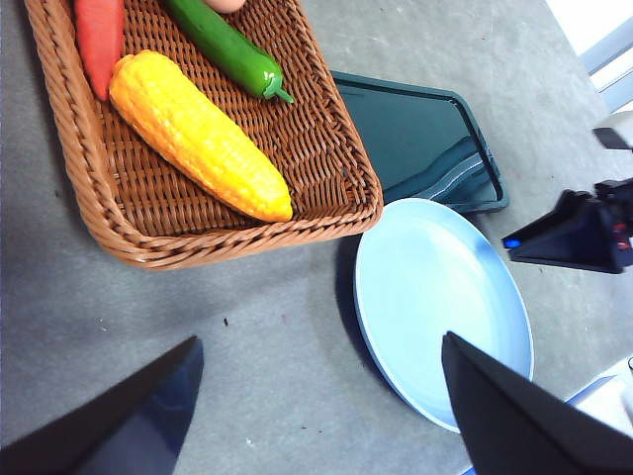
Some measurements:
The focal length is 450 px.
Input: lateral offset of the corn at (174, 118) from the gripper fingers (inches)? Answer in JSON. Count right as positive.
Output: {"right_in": -3.6}
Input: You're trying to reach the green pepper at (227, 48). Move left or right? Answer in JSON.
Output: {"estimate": "left"}
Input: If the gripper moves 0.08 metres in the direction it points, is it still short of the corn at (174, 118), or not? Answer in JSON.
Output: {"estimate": true}
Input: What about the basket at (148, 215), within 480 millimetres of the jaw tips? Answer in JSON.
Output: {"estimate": true}
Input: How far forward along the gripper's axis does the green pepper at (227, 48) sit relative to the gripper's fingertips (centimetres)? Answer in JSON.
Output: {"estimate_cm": 26.6}
